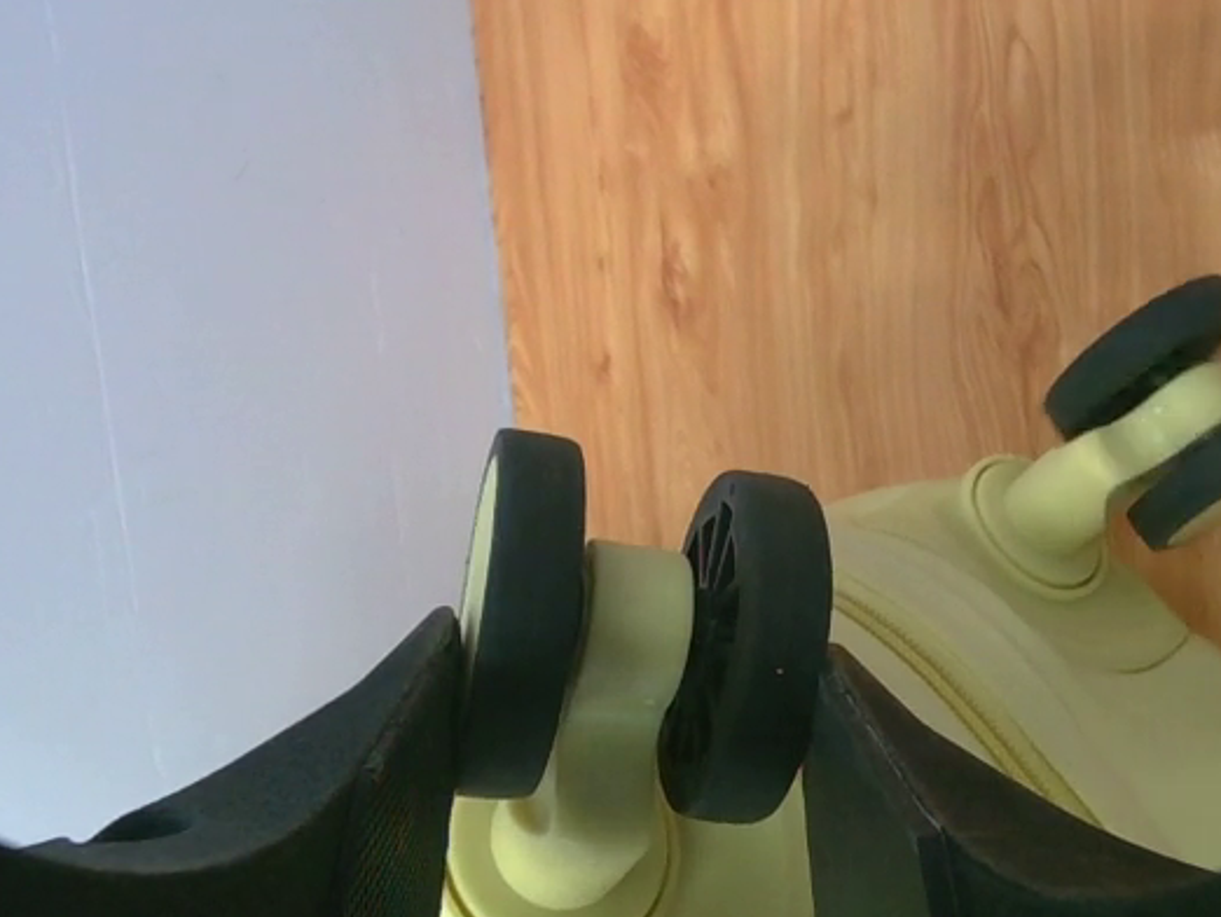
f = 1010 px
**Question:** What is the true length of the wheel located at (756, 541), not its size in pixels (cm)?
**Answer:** 4.8

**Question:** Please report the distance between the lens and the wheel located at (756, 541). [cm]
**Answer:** 13.5

